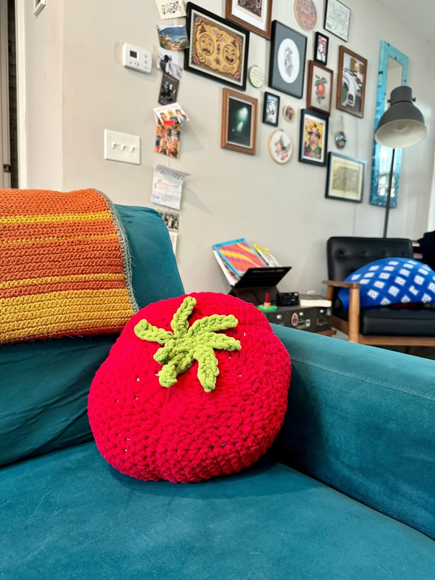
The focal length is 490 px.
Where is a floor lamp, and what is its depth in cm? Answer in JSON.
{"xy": [399, 130], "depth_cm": 268.0}
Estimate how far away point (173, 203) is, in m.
2.049
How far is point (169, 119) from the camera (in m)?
1.978
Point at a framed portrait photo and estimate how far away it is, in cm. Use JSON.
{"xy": [287, 60], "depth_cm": 236.7}
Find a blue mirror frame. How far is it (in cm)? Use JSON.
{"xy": [379, 112], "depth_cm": 292.7}
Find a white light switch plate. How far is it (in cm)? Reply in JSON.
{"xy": [122, 147], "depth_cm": 189.5}
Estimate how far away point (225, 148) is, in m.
2.197
